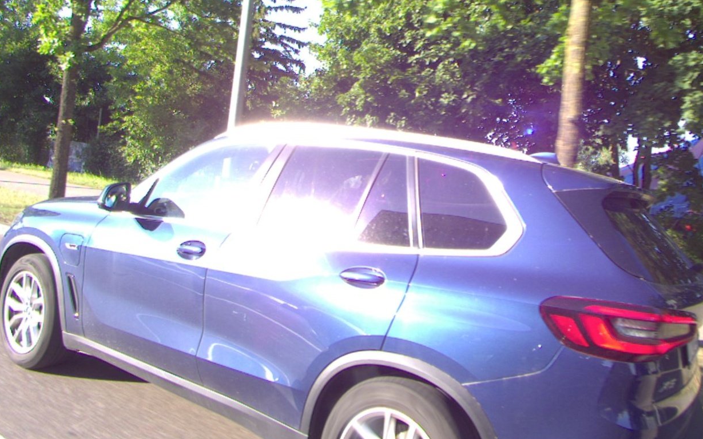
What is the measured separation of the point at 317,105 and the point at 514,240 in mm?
19660

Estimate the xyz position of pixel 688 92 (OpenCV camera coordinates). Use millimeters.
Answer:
(6909, -2506, 10862)

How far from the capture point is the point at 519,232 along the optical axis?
2236mm

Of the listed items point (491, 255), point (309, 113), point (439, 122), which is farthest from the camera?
point (309, 113)

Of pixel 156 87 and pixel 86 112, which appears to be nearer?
pixel 156 87

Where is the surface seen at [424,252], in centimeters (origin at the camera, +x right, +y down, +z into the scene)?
(30, 13, 231)

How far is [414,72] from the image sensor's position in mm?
15893

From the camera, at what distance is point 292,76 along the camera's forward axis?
25787 millimetres

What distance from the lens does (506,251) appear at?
86.6 inches

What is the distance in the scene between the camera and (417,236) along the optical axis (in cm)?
267

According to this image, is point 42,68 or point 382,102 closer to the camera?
point 382,102

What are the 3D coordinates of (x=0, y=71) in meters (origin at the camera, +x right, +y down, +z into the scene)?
(-17.83, -7.38, 30.51)

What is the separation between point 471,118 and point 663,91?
4.31 metres

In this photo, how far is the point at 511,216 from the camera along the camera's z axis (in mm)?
2188

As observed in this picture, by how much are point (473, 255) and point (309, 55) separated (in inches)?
870

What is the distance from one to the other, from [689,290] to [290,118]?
62.6 feet

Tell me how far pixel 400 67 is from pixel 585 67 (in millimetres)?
12357

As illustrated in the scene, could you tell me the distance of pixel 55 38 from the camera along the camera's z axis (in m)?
11.5

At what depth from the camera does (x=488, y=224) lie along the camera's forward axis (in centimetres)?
233

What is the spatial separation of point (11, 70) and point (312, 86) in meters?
18.2

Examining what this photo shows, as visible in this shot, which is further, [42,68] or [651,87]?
[42,68]

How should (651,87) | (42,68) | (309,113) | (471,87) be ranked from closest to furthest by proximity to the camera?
(651,87) → (471,87) → (309,113) → (42,68)

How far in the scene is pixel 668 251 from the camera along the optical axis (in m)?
1.90
